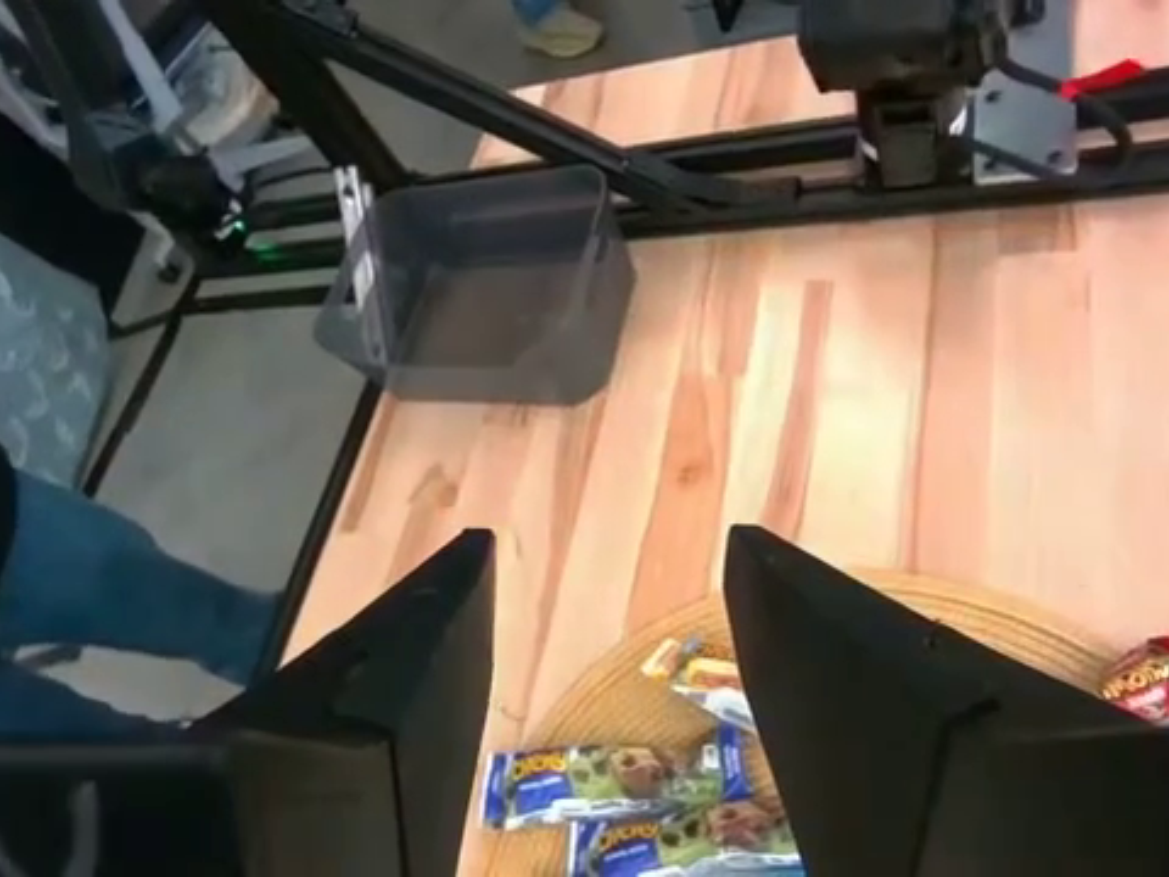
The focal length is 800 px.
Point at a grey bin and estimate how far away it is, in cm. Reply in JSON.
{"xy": [488, 320], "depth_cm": 58.0}
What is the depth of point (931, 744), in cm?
6.0
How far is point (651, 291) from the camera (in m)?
0.54
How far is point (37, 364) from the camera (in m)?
2.08
